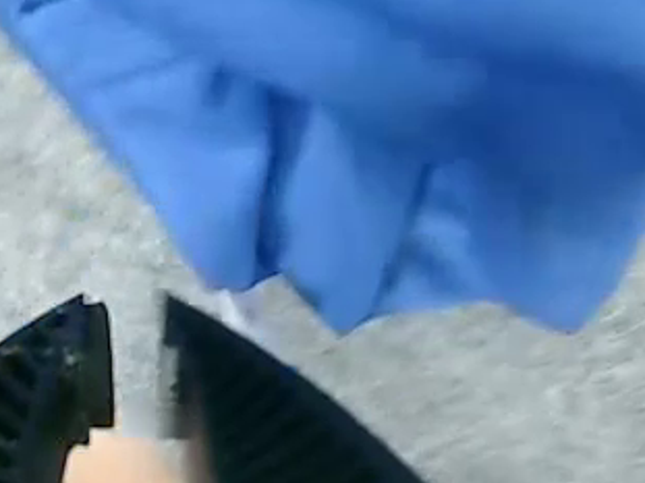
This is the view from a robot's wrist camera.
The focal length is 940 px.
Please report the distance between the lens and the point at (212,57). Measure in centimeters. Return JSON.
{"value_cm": 16.3}
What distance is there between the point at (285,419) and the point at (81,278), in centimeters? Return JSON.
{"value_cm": 10.9}
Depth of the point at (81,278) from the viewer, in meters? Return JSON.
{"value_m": 0.205}
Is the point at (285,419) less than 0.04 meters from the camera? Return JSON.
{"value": false}
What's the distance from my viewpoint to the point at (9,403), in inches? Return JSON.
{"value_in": 4.2}
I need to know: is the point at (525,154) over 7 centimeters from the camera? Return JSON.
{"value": true}
